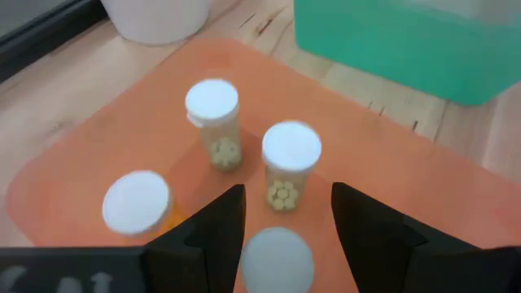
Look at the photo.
Is 13 mm more than the distance from the fingertips to the white-capped bottle at 277,260? (yes/no) no
